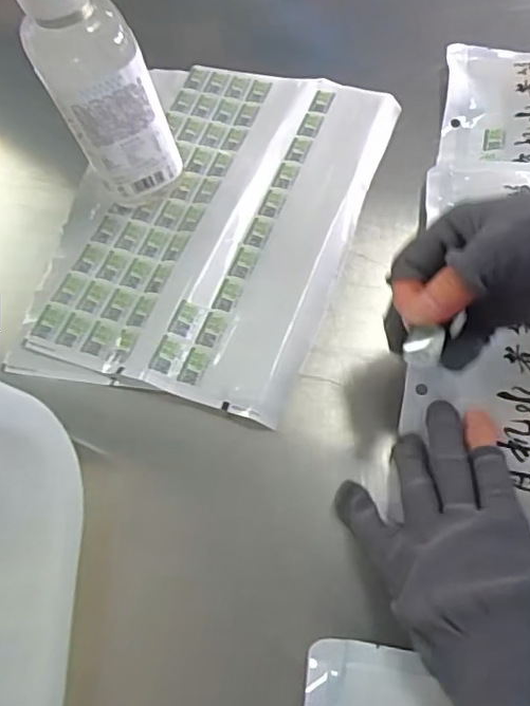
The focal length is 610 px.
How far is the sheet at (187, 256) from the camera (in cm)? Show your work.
Edge pixels: (8, 365), (393, 97)
Physical size: about 35.6 cm
Apparent size = sqrt((393 - 8)^2 + (365 - 97)^2) = 469 px
Depth = focal length * physical size / apparent size = 610 * 35.6 / 469 = 46.3 cm
